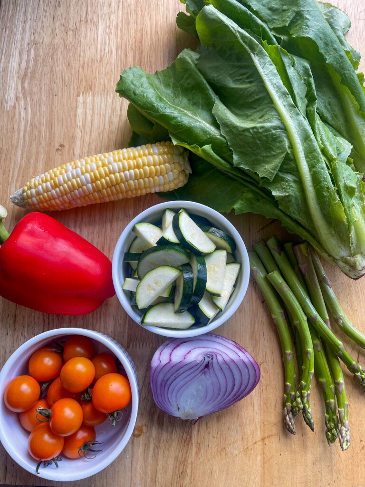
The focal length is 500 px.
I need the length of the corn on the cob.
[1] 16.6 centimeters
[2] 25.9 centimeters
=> [1] 16.6 centimeters
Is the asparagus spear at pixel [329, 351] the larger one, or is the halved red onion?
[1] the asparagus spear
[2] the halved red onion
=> [1] the asparagus spear
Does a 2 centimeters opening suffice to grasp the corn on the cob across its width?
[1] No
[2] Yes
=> [1] No
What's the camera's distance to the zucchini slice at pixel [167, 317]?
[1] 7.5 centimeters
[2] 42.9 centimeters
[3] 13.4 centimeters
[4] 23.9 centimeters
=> [2] 42.9 centimeters
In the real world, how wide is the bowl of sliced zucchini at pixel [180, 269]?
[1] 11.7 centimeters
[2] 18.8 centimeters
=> [1] 11.7 centimeters
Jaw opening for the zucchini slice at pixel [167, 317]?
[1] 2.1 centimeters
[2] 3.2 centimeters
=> [1] 2.1 centimeters
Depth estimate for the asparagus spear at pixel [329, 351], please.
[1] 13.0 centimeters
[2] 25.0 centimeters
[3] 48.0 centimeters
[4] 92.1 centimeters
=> [3] 48.0 centimeters
